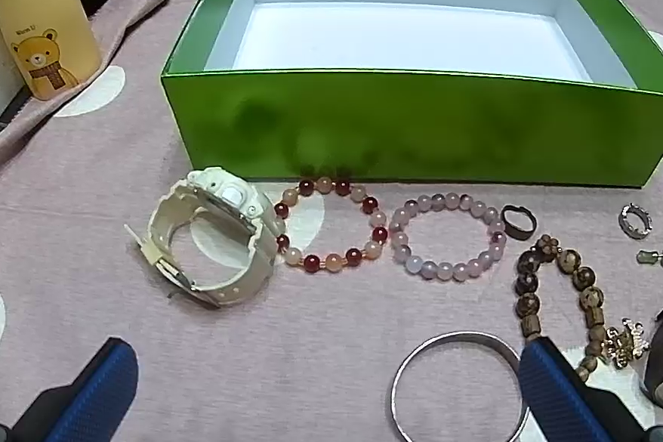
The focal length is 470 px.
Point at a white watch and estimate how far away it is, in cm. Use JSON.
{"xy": [214, 190], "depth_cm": 20.5}
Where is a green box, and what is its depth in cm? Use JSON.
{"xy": [395, 47], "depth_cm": 33.1}
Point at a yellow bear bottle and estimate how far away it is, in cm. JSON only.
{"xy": [38, 10], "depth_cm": 27.1}
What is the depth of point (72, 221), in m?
0.247
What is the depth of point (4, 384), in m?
0.185
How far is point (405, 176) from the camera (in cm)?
24.9
